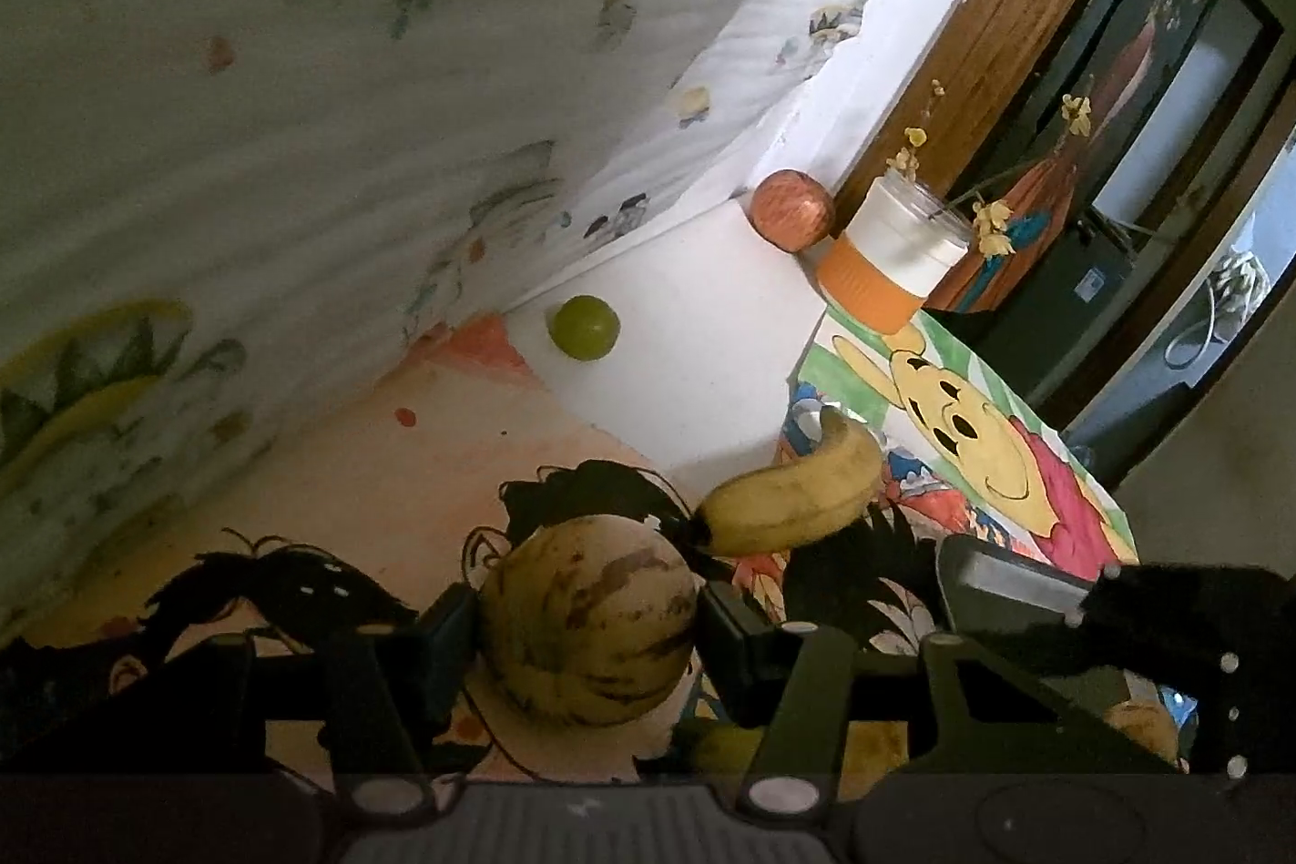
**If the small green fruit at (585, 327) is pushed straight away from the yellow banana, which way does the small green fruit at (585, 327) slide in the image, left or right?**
left

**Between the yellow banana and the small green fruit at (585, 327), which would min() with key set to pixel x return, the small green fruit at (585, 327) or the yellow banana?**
the small green fruit

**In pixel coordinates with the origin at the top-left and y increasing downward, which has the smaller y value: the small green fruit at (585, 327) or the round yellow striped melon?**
the small green fruit

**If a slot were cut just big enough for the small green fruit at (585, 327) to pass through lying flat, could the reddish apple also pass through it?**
no

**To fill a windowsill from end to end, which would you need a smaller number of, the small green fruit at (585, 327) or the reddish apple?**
the reddish apple

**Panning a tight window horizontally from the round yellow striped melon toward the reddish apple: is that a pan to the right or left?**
right

